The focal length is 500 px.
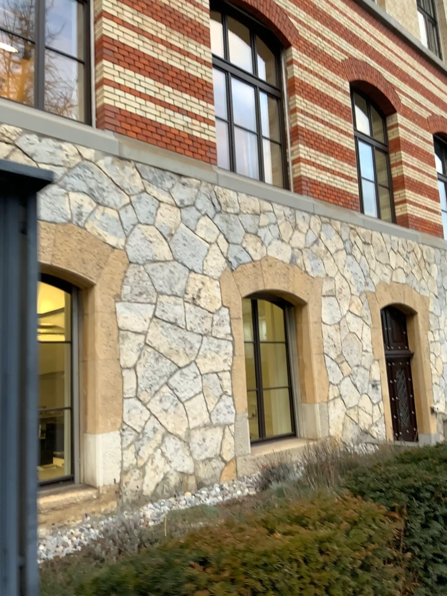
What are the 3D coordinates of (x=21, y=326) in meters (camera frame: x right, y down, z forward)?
(-0.54, 0.09, 1.33)

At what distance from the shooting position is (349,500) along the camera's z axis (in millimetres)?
2061

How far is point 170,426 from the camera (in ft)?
16.3

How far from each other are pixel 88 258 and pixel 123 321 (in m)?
0.68

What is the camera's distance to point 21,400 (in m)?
1.31

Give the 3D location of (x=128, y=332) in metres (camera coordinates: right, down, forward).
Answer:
(-0.92, 0.40, 4.82)

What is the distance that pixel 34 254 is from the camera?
140 centimetres

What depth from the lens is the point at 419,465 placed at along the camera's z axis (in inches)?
95.3

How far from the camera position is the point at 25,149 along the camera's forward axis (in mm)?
4355

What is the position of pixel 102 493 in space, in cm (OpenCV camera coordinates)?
(-107, 181, 444)

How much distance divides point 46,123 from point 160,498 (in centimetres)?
364

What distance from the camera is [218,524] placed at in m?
1.79

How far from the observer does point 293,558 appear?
1566 mm

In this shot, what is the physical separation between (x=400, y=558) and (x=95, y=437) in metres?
3.23

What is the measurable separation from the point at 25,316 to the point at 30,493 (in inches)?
18.4

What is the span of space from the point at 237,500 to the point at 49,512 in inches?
85.4

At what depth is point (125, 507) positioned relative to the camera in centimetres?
448
